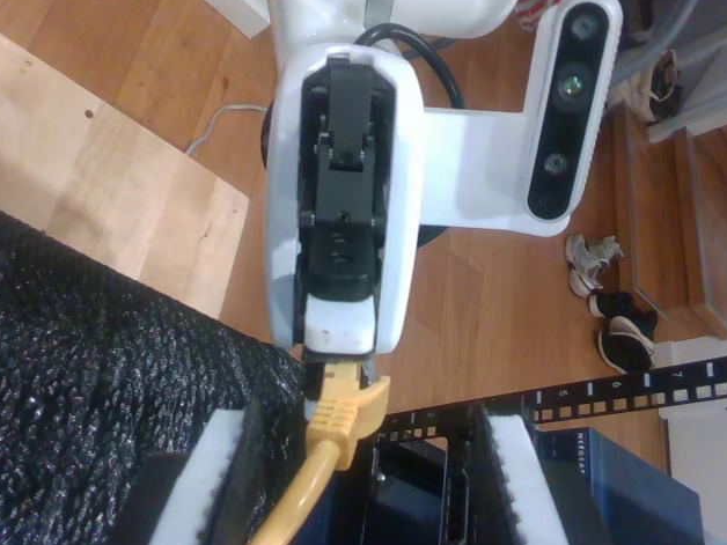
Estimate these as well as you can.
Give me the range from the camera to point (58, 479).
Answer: 46.1 centimetres
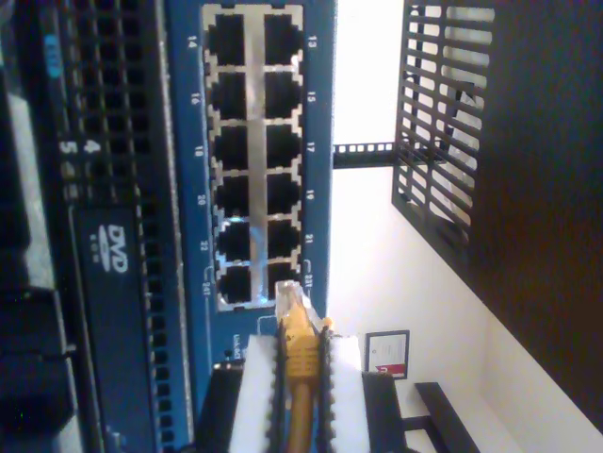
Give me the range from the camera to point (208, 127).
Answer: 15.7 centimetres
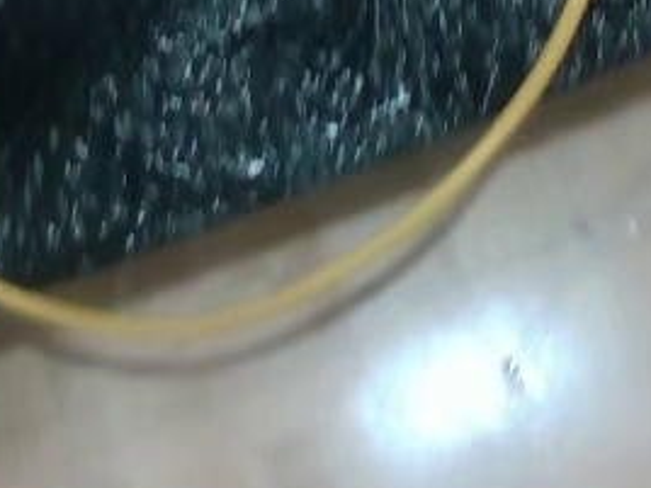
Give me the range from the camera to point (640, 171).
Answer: 50.0 centimetres
